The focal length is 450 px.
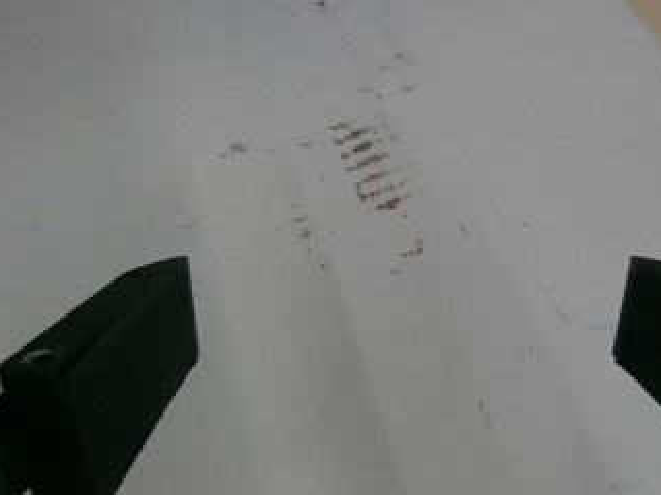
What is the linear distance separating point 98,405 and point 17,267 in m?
0.239

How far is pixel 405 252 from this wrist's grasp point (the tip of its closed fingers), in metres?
0.155

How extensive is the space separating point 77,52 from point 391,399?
31.0 cm

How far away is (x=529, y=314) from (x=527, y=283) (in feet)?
0.062

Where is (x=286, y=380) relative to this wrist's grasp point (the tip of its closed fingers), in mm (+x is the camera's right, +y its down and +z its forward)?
(-40, 63, 124)

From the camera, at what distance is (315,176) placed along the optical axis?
284 mm

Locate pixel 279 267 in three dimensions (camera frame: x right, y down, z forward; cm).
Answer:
(-2.8, 1.1, 26.0)

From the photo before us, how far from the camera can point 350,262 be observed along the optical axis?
10.28 inches

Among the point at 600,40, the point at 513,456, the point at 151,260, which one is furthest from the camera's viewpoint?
the point at 600,40

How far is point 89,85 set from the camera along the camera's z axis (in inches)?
12.23

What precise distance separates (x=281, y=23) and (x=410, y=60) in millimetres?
99

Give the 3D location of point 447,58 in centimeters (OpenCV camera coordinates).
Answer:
(8.6, -14.0, 32.5)

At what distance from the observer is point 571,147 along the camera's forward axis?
0.295 m

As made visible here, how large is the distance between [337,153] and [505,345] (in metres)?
0.155

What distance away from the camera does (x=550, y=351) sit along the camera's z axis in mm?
241

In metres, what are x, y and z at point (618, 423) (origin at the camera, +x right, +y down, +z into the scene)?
(0.153, 0.094, 0.226)

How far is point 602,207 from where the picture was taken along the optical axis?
10.91 inches

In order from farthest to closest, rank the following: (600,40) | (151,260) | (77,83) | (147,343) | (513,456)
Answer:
(600,40), (77,83), (151,260), (513,456), (147,343)

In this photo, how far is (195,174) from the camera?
0.932 feet

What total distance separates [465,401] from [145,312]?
198mm

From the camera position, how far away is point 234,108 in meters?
0.304

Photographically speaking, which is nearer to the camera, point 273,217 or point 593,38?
point 273,217

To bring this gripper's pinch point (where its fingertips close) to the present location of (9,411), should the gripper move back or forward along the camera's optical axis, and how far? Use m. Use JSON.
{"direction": "back", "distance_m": 0.050}

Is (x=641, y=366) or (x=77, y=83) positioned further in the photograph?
(x=77, y=83)

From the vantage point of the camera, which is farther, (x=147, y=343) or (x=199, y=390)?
(x=199, y=390)

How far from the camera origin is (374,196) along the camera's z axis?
27.8 cm

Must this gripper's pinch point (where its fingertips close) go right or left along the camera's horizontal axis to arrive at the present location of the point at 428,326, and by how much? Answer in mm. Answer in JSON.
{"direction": "right", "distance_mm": 37}
